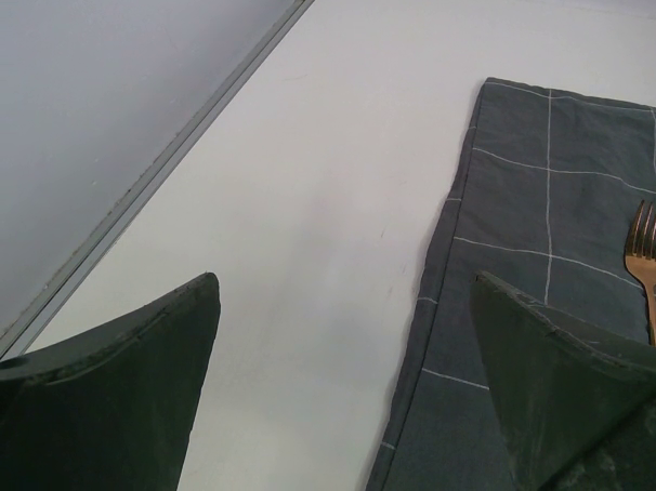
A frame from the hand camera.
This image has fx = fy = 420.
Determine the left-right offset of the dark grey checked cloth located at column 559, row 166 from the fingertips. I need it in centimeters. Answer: Right: 17.2 centimeters.
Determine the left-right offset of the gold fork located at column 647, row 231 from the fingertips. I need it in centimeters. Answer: Right: 21.4 centimeters.
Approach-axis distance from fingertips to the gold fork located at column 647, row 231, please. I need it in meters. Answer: Approx. 0.107 meters.
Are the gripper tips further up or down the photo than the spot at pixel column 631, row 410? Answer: Up.
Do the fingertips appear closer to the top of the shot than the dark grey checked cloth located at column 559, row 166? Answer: No.
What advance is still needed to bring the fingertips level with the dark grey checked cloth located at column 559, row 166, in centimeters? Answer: Approx. 17.5 centimeters.
